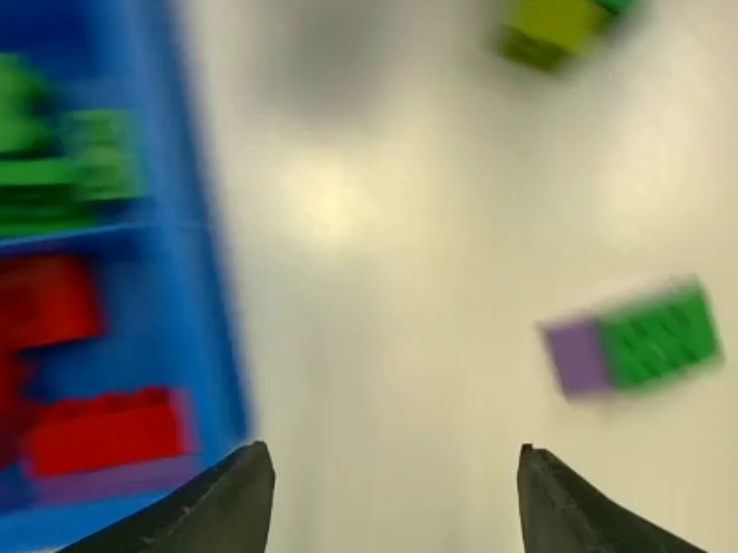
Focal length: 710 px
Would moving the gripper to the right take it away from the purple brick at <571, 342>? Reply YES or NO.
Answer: NO
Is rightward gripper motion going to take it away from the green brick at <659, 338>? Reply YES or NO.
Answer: NO
